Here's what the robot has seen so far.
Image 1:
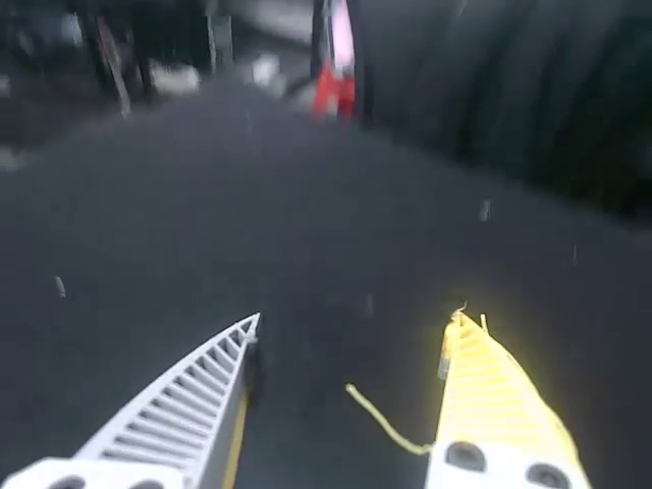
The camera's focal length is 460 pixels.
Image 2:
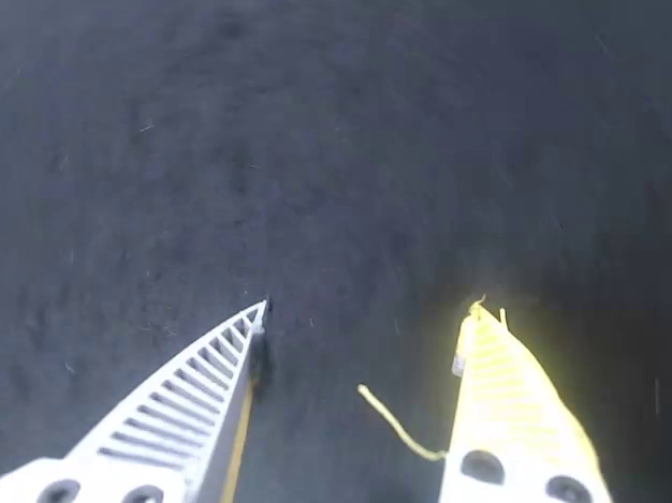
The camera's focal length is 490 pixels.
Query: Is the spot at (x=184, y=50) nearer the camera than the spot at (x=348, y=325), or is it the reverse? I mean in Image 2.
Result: The spot at (x=348, y=325).
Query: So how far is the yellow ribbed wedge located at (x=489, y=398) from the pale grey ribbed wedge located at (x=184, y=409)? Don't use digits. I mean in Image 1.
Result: Sixty millimetres.
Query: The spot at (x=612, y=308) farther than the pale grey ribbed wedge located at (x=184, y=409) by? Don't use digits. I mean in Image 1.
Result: Two hundred twenty-four millimetres.
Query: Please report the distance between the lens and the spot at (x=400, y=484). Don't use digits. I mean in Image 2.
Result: One hundred eighty-seven millimetres.
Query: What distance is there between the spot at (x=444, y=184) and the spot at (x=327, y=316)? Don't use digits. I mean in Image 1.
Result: One hundred eighty-five millimetres.
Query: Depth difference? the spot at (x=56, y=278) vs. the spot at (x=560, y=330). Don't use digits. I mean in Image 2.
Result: Fifty millimetres.
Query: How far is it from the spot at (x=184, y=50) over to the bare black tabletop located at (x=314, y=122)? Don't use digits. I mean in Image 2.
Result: Eighty-four millimetres.
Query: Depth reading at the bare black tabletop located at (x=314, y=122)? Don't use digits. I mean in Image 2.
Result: Two hundred twenty-two millimetres.
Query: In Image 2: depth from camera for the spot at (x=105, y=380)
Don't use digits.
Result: Two hundred twenty millimetres.
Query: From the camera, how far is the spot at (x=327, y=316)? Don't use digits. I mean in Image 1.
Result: Three hundred millimetres.
